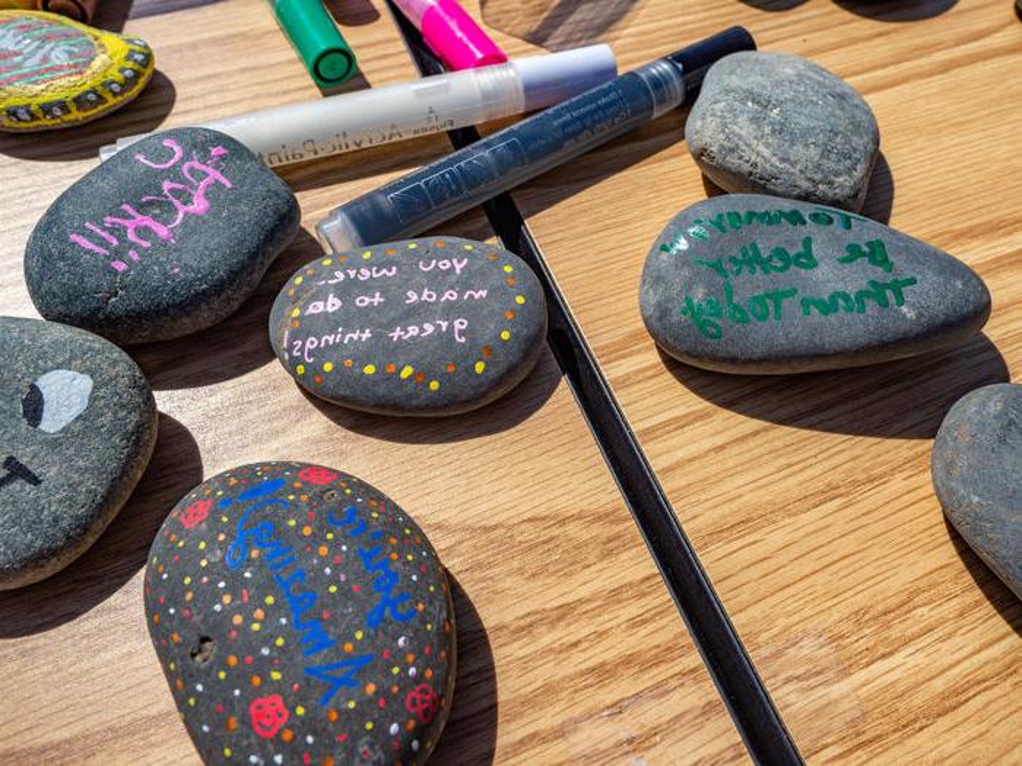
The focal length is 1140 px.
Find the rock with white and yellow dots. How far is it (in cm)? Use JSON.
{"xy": [410, 327], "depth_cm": 26.6}
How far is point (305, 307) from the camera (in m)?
0.270
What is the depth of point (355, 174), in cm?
31.6
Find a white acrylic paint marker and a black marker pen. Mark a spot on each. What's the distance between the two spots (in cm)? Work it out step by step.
White acrylic paint marker: pixel (410, 107), depth ≈ 31.9 cm
Black marker pen: pixel (527, 149), depth ≈ 30.9 cm
Offset in the image plane ≈ 3.5 cm
Depth offset = 31.9 - 30.9 = 1.0 cm
Total distance = sqrt(offset in the image plane^2 + depth offset^2) = sqrt(3.5^2 + 1.0^2) = 3.6 cm
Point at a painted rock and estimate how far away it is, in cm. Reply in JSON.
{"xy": [800, 288], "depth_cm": 26.7}
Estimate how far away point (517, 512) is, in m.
0.260
